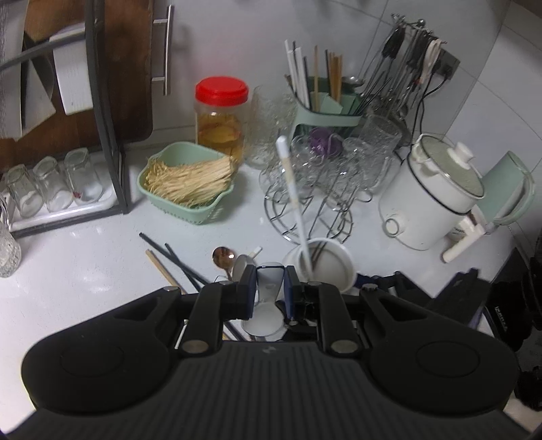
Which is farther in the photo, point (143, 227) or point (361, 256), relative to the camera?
point (361, 256)

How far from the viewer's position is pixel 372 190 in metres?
0.557

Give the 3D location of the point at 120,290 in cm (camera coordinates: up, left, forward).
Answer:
(-10.8, 21.0, 29.8)

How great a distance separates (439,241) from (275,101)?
479 millimetres

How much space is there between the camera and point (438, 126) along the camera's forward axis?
811 millimetres

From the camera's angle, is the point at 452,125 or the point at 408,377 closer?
the point at 408,377

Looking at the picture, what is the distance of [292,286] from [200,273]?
0.869 ft

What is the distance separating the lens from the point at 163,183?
37.1 centimetres

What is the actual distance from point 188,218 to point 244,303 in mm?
292

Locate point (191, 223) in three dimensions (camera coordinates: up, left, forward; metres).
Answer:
(-0.016, 0.127, 0.396)

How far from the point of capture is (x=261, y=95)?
0.408 metres

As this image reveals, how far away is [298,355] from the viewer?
56 mm

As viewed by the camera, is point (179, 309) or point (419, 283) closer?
point (179, 309)

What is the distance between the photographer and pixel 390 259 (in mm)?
439

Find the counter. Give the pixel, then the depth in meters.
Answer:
(84, 271), 0.298 meters

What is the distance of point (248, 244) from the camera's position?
397 mm

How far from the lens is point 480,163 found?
756 millimetres

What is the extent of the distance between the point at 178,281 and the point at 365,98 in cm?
51.8
